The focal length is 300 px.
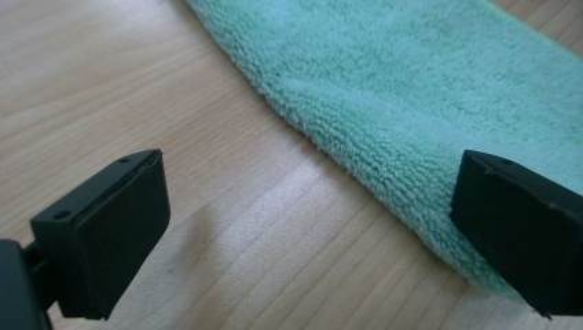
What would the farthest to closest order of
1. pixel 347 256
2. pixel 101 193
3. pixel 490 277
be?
pixel 347 256 → pixel 490 277 → pixel 101 193

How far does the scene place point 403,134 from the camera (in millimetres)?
106

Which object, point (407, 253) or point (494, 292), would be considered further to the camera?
point (407, 253)

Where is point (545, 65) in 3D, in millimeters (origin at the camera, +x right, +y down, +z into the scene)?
(114, -45, 133)

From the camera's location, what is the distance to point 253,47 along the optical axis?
131 mm

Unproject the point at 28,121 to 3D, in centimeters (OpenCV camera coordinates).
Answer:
(-11.7, -1.9, 13.2)

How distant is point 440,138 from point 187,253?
0.101m

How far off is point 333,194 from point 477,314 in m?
0.064

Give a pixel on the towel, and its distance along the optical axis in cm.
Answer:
(428, 90), 12.4 cm

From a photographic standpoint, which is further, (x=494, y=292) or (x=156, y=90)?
(x=156, y=90)

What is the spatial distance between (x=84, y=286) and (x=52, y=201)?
3.13 inches

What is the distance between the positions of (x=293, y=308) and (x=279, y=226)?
29mm

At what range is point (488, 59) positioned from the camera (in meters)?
0.135

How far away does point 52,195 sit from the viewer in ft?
0.387

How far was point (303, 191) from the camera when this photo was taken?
12.0 cm

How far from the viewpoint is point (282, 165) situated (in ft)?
0.407

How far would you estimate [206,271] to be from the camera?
0.107m

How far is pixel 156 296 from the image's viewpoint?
0.104m
